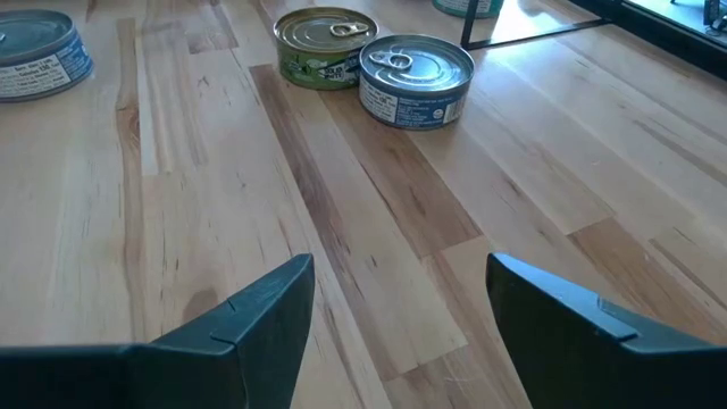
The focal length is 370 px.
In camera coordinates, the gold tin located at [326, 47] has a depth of 0.286 metres.
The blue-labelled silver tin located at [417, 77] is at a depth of 0.265 metres.
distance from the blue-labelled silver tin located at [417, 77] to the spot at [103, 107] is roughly 0.233 metres
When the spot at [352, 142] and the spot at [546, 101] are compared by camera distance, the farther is the spot at [546, 101].
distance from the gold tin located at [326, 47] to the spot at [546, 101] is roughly 0.186 metres
